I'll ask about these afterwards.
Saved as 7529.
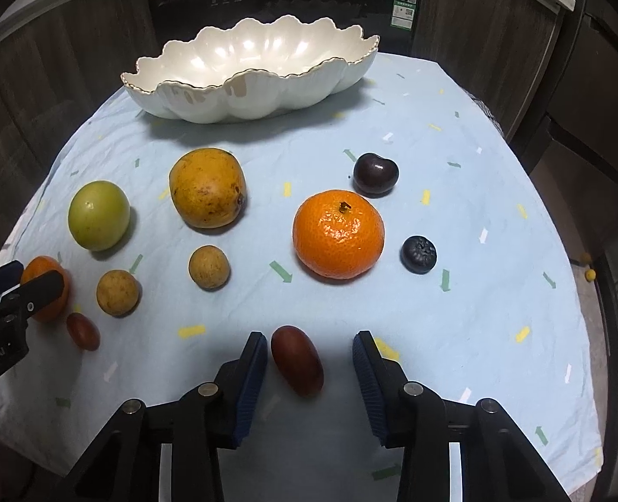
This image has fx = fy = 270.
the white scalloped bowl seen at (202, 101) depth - 168 millimeters.
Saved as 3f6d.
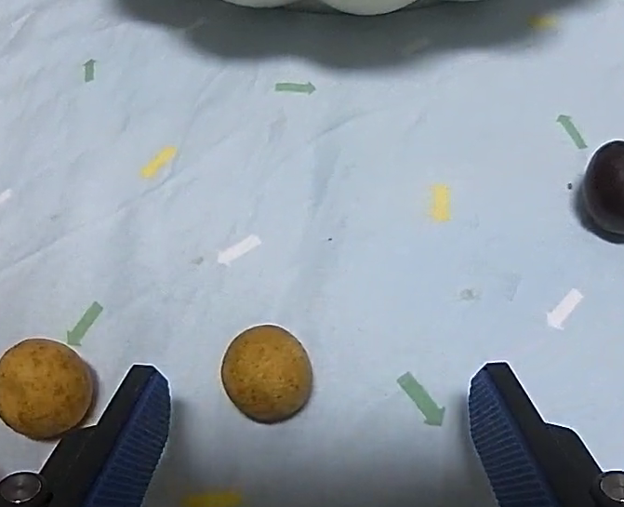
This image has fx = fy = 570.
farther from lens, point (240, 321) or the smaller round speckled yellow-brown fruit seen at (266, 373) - Point (240, 321).
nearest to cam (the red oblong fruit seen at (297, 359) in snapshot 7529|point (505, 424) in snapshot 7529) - Point (505, 424) in snapshot 7529.
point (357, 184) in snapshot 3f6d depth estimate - 179 millimeters.
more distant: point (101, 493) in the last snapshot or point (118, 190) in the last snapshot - Point (118, 190) in the last snapshot.
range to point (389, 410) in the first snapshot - 67 millimeters.
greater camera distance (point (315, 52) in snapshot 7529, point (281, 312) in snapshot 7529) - Point (315, 52) in snapshot 7529.
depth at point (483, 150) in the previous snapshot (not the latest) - 209 millimeters.
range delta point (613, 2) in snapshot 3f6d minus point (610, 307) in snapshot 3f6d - 77 millimeters.
